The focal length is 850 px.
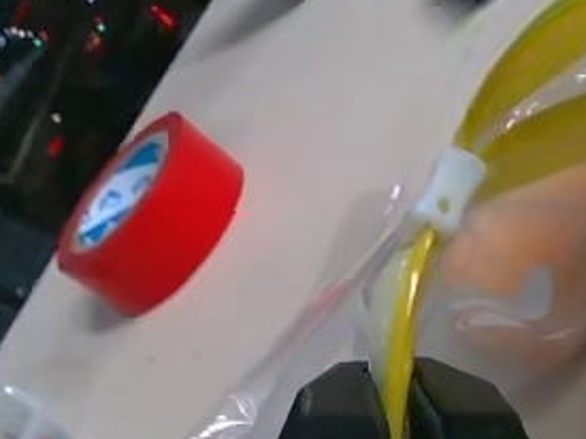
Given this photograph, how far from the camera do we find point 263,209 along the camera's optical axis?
1.363 ft

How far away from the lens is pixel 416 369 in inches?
3.43

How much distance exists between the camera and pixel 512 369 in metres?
0.212

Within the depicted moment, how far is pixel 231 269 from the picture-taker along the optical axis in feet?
1.317

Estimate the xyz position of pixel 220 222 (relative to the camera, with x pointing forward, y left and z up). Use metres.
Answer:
(0.433, 0.037, -0.003)

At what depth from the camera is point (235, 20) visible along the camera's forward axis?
0.653 metres

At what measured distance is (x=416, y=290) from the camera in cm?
9.1

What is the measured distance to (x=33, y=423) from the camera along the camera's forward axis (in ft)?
1.340

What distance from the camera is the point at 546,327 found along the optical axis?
20.7cm

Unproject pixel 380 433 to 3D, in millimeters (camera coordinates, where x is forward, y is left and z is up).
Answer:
(74, -8, -19)

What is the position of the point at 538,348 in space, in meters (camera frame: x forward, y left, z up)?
(0.210, -0.062, -0.033)

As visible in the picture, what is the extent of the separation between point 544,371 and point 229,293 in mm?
199

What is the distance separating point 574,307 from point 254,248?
0.212 meters

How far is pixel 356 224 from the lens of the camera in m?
0.340
